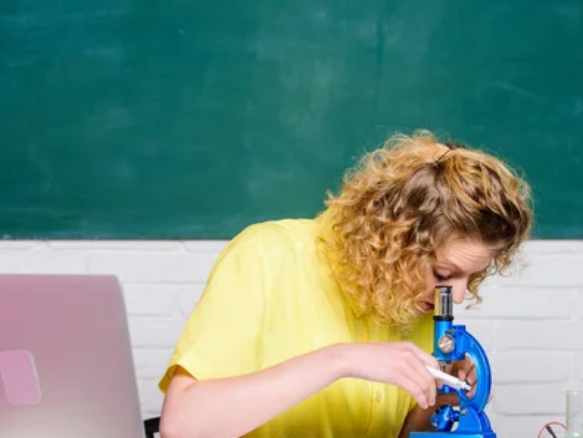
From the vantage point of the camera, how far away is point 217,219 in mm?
2872

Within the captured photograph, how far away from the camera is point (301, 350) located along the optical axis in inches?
83.0

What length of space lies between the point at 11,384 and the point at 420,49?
171 cm

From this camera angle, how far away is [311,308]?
213cm

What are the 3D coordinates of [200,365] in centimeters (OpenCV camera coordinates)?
(-15, 24, 188)

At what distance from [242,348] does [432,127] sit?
3.66 ft

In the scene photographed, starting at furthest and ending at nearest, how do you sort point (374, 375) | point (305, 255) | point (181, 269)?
point (181, 269), point (305, 255), point (374, 375)

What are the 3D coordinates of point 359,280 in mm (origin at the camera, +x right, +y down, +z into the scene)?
(123, 111, 2053)

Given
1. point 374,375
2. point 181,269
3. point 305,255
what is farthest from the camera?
point 181,269

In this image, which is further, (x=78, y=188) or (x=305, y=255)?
(x=78, y=188)

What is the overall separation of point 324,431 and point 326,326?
195mm

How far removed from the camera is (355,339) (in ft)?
7.09

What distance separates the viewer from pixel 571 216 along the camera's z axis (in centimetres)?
290

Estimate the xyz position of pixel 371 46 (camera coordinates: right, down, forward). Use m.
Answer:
(0.20, -0.44, 2.90)

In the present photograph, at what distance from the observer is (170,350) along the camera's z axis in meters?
2.84

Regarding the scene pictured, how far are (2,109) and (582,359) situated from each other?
5.21 feet

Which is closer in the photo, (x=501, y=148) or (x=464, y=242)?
(x=464, y=242)

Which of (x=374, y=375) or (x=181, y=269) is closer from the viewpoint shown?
(x=374, y=375)

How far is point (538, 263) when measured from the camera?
2.89 m

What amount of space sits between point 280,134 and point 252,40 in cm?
25

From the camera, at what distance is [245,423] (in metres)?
1.77

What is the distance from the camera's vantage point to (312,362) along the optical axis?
5.83ft

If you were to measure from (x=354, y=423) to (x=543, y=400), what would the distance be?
0.90 m
